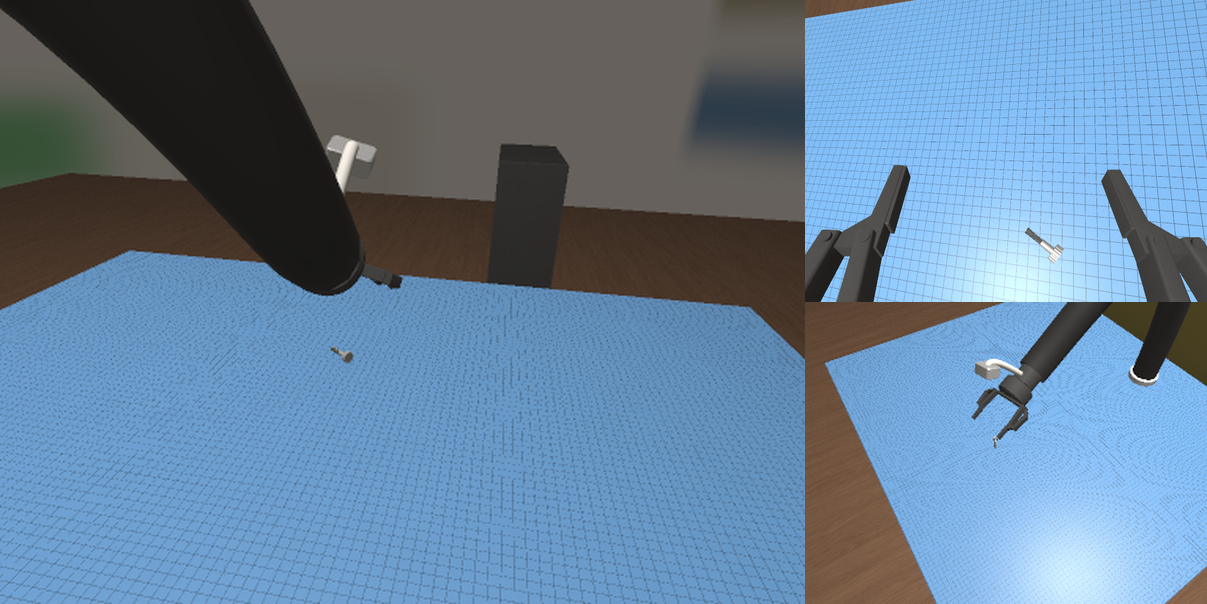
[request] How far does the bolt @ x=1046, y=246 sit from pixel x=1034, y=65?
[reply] 183 millimeters.
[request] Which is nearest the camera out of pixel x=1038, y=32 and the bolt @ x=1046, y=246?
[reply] The bolt @ x=1046, y=246.
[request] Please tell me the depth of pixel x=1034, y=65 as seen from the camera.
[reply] 272 millimeters.
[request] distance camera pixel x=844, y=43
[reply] 346 millimeters.
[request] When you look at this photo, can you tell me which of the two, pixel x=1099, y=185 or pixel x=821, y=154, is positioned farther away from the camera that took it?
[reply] Pixel x=821, y=154.
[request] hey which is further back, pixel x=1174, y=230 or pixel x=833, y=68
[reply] Pixel x=833, y=68.
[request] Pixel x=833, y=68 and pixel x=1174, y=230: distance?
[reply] 437 millimeters.
